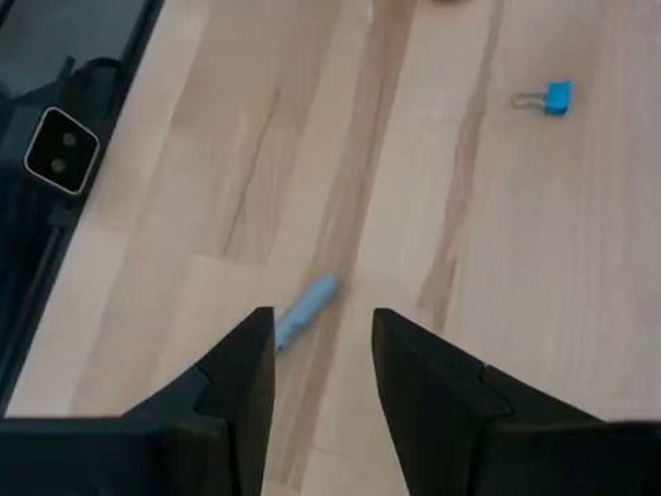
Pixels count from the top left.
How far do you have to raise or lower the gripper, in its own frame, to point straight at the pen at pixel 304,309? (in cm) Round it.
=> down: 5
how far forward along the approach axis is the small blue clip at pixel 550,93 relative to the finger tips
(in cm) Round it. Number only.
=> 14
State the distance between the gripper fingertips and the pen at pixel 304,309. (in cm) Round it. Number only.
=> 11
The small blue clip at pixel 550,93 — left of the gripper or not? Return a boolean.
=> false
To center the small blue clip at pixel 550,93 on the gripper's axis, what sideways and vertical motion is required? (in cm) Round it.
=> right: 12 and up: 5
